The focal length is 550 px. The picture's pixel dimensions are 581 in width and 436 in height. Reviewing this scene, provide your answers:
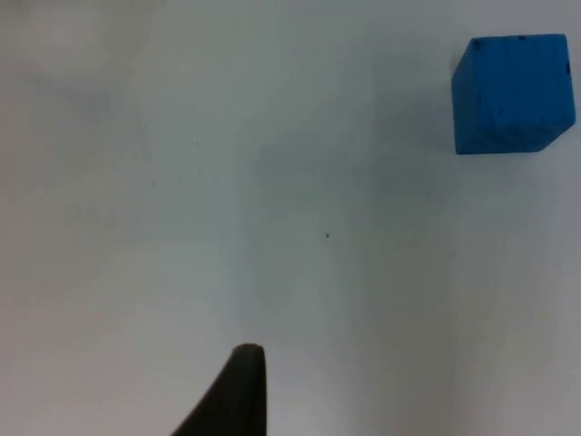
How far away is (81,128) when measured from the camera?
35.7 cm

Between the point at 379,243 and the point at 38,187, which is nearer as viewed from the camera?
the point at 379,243

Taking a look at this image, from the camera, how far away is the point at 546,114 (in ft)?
0.926

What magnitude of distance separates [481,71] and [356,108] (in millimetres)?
80

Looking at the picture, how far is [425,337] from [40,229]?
24.2 centimetres

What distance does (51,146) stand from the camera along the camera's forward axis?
0.357m

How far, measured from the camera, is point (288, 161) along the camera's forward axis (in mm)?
342

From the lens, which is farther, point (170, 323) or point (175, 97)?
point (175, 97)

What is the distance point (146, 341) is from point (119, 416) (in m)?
0.044

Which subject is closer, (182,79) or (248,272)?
(248,272)

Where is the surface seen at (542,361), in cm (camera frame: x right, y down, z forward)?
(13.9, 7.0, 30.8)

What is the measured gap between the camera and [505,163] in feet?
1.082

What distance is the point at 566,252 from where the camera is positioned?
1.042ft

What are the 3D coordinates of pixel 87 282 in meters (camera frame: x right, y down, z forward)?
(-0.123, 0.029, 0.338)

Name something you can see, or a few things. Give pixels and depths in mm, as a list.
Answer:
- worktop [273, 228]: 335 mm

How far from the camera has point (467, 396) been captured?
0.308 meters

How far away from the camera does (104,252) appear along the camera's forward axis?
0.341 metres
